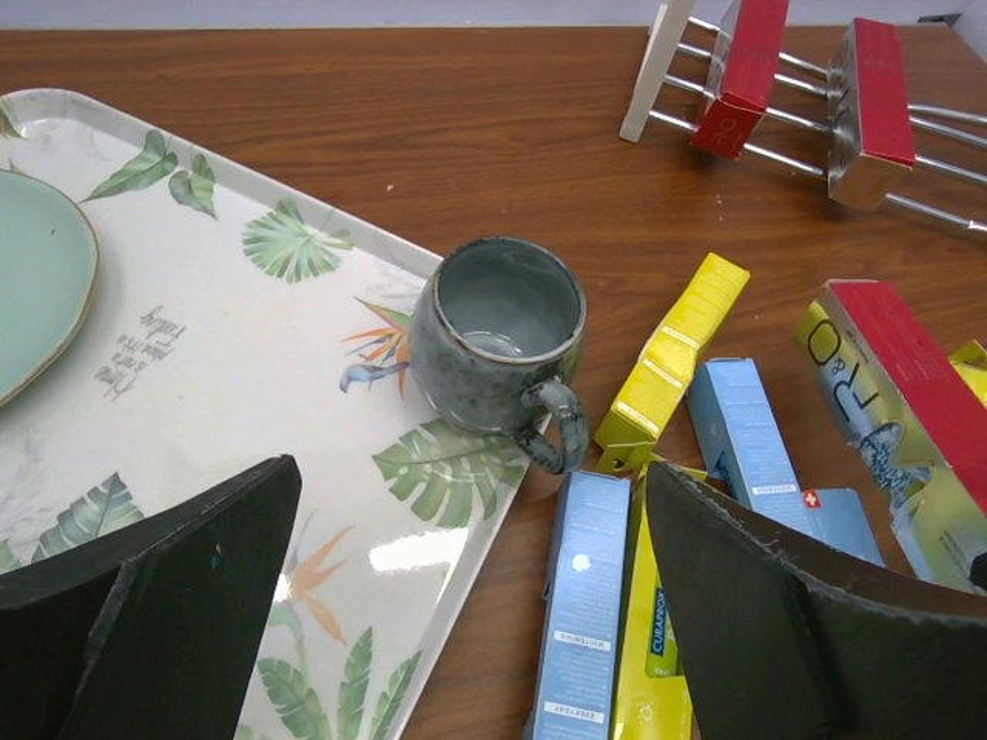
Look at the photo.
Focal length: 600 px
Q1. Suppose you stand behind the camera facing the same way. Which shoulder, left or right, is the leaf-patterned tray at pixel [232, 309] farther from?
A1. right

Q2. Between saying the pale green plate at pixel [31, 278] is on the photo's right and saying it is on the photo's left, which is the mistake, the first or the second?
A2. the first

